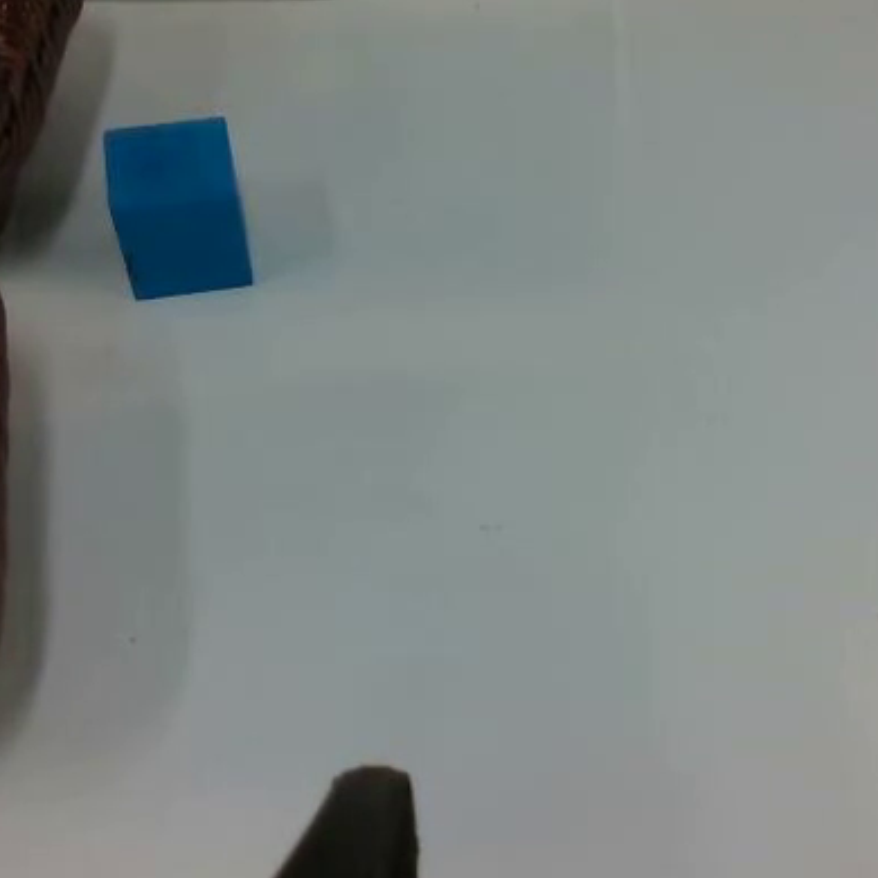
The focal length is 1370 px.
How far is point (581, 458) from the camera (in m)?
0.505
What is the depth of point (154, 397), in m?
0.528
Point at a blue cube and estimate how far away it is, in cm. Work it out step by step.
Pixel: (181, 208)
Edges: (165, 125), (187, 292)
Size in pixels = sqrt((187 - 165)**2 + (292 - 125)**2) = 168 px
Physical size ~ 6.6 cm
Depth = focal length * physical size / size in pixels = 1370 * 6.6 / 168 = 53.8 cm
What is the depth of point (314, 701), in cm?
44.1
